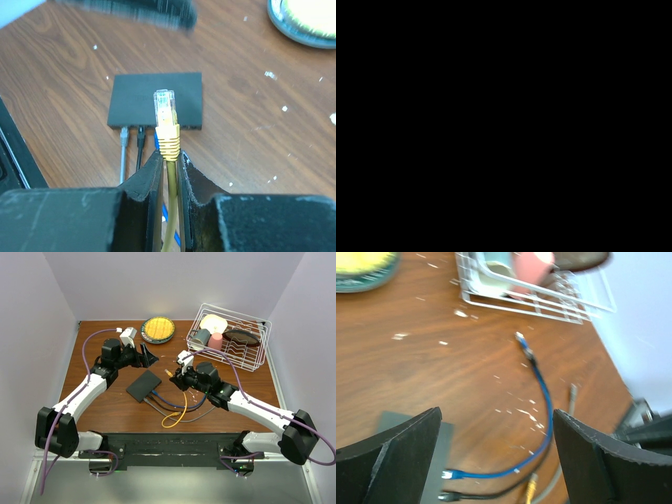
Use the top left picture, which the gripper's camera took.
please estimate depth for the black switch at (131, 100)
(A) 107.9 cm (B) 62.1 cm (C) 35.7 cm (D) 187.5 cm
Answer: (C) 35.7 cm
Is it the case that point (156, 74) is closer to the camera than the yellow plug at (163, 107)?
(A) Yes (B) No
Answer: (B) No
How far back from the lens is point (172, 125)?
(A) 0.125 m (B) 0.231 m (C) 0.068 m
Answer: (A) 0.125 m
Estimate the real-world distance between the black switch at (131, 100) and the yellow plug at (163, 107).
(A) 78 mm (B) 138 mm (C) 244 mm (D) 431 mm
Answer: (C) 244 mm
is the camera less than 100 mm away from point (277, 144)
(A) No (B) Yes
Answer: (A) No
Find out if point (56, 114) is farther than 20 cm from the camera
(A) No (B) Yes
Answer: (B) Yes
